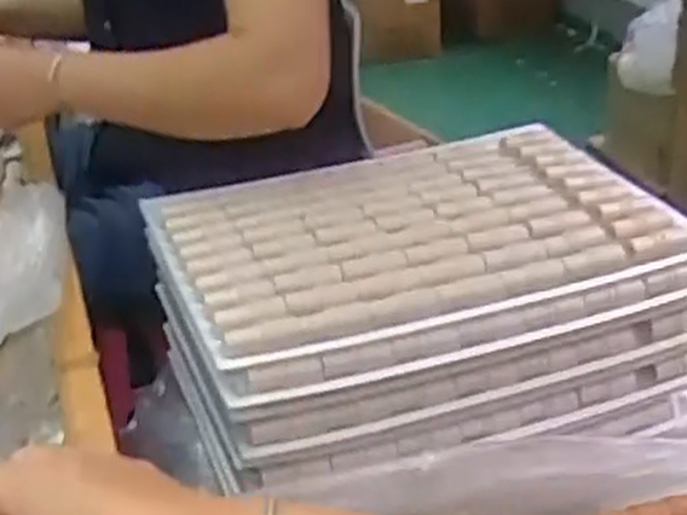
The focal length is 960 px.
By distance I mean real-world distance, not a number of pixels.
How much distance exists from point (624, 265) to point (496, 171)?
18.9cm

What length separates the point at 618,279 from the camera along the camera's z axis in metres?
0.811

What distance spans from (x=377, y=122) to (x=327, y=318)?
1096 mm

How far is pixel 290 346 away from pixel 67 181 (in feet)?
1.717

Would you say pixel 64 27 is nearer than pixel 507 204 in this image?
No

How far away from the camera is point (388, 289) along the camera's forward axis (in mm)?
769

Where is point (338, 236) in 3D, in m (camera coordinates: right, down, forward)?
(-0.005, -0.019, 0.843)

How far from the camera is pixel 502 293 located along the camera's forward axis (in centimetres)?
77.9

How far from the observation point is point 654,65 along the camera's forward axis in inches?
94.53

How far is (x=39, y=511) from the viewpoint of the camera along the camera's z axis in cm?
37.6

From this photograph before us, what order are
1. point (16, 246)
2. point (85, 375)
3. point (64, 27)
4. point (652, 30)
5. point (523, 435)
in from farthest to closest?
point (652, 30) > point (64, 27) > point (523, 435) > point (16, 246) > point (85, 375)

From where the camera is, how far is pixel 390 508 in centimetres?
77.3

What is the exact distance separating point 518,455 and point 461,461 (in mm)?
55

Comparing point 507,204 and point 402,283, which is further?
point 507,204

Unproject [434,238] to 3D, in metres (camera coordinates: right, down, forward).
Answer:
(0.079, -0.016, 0.839)

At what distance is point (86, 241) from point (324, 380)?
0.432 meters

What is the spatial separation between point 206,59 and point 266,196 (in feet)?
0.465

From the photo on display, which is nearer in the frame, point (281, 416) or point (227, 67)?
point (281, 416)

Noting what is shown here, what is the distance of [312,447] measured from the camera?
0.752 metres

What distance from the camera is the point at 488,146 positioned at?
1.016 m

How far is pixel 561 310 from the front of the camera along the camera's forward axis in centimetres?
79.2

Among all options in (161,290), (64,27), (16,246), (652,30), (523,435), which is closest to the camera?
(16,246)

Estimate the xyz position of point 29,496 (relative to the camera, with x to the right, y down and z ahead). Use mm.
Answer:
(-126, 96, 381)
